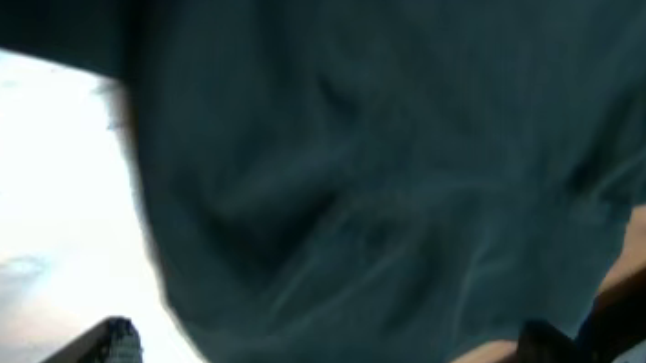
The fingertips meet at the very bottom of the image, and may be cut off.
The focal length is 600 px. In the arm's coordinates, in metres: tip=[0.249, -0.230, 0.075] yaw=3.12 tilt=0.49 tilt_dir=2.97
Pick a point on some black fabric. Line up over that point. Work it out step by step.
Black fabric: pixel (462, 84)
Going straight down, the gripper lands at: (175, 135)
Offset right in the picture ≈ 0.087 m
Offset up in the picture ≈ 0.001 m
Picture right, in the arm's axes = (cos(yaw), sin(yaw)) = (cos(3.12), sin(3.12)) = (-1.000, 0.022)
Picture up, in the arm's axes = (-sin(yaw), cos(yaw)) = (-0.022, -1.000)
Move = offset right * picture right + offset up * picture up = 0.087 * (-1.000, 0.022) + 0.001 * (-0.022, -1.000) = (-0.087, 0.001) m
Target = tip + move = (0.249, -0.230) + (-0.087, 0.001) = (0.162, -0.229) m
Length of the move = sqrt((-0.087)^2 + 0.001^2) = 0.087 m
Lined up before moving (within 0.02 m)? 0.087 >= 0.02, so no
